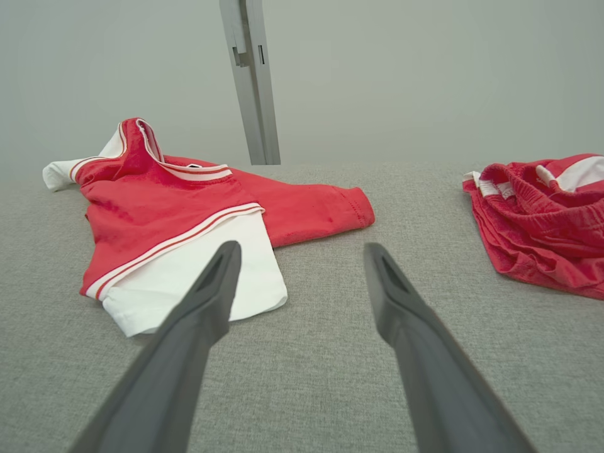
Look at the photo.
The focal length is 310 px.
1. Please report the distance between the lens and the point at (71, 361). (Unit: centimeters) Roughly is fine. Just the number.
20
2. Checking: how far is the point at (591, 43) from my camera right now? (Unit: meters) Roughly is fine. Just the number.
0.57
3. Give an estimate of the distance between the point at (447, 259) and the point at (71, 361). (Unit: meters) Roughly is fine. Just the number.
0.29
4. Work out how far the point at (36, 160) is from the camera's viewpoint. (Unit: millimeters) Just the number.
829
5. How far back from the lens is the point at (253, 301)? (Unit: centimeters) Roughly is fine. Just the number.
22
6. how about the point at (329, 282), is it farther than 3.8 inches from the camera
Yes.
